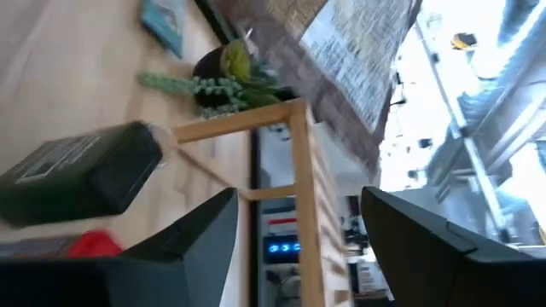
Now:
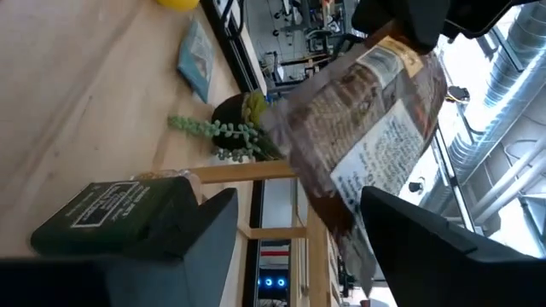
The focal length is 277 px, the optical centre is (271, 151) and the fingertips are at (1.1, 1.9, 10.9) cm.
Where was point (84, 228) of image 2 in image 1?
[32, 178]
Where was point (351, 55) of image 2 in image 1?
out of view
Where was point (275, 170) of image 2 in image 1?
[262, 117]
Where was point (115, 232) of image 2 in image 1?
[60, 179]
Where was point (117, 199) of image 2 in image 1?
[66, 151]
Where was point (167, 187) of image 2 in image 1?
[120, 134]
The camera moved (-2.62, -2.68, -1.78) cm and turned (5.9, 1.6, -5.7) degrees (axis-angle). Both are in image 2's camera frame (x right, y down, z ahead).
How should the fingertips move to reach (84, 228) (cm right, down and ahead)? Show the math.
Same point in image 1: (32, 178)
Lens distortion: small
With the camera's turn undone = (32, 178) rotated by (-5.9, -1.6, 5.7) degrees = (12, 183)
Parallax in x = 12 - 84 = -72 px
Pixels from centre = 12 - 271 = -259 px
Depth = (focal length * move right - pixels from centre * move ahead) / parallax = (277 * (-2.62) - (-259) * (-1.78)) / (-72) = (-725.74 - 461.02) / (-72) = -1186.76 / (-72) = 16.5 cm
Right of the camera ~ -11.3 cm
Down from the camera ~ 4.6 cm
From the fingertips = (right, down, depth) - fingertips = (-11.3, 4.6, 16.5) - (1.1, 1.9, 10.9) = (-12.4, 2.7, 5.6) cm
Between the fingers? no
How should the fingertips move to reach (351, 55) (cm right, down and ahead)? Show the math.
Same point in image 1: out of view, so can't triangulate
Estimated depth ~ 13.3 cm
Right of the camera = (x - centre x) * depth / focal length = (351 - 271) * 13.3 / 277 = 3.8 cm
Down from the camera = (y - centre y) * depth / focal length = (55 - 151) * 13.3 / 277 = -4.6 cm
From the fingertips = (right, down, depth) - fingertips = (3.8, -4.6, 13.3) - (1.1, 1.9, 10.9) = (2.7, -6.5, 2.4) cm
Between the fingers? no
